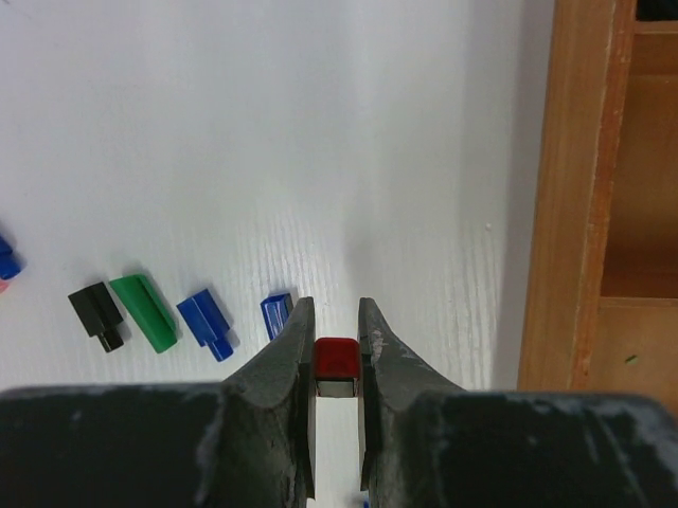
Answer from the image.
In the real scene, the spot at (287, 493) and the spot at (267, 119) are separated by 6.0 in, point to point.
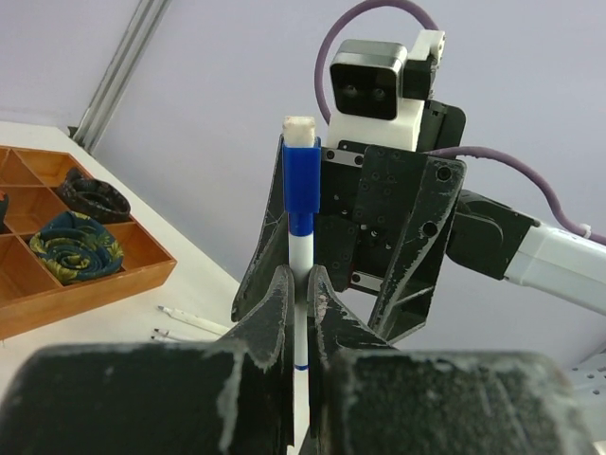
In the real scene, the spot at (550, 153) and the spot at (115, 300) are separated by 26.2 in, point to point.
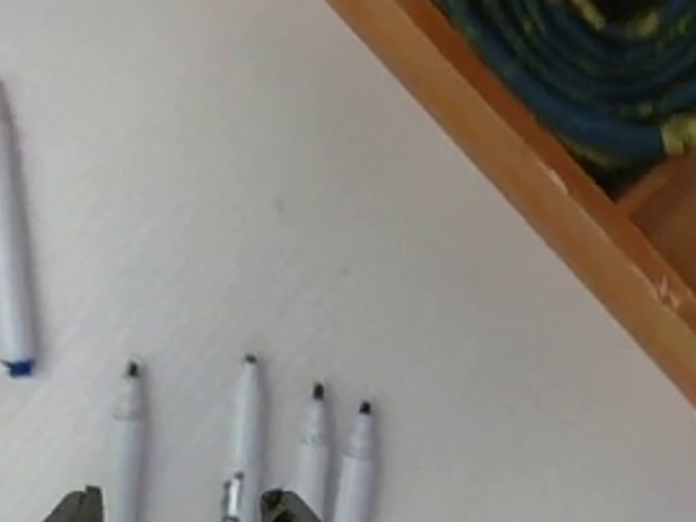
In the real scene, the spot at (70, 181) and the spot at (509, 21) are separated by 4.8 in, point to point.
